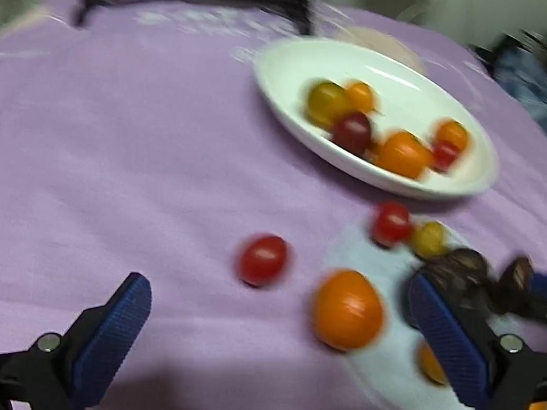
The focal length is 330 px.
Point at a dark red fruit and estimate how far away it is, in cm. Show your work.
Location: (352, 133)
Endpoints: (337, 122), (370, 140)
Size in the image = sqrt((370 - 337)^2 + (140 - 122)^2) = 38 px
True size: about 2.8 cm
Depth = focal length * true size / size in the image = 330 * 2.8 / 38 = 24.3 cm
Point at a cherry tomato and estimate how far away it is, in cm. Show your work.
Location: (263, 260)
Endpoints: (251, 285), (273, 235)
Size in the image = sqrt((273 - 251)^2 + (285 - 235)^2) = 55 px
True size: about 2.9 cm
Depth = focal length * true size / size in the image = 330 * 2.9 / 55 = 17.4 cm
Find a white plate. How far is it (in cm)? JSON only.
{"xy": [411, 104], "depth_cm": 37.0}
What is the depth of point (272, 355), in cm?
14.7
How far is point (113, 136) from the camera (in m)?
0.23
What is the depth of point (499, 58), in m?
0.99
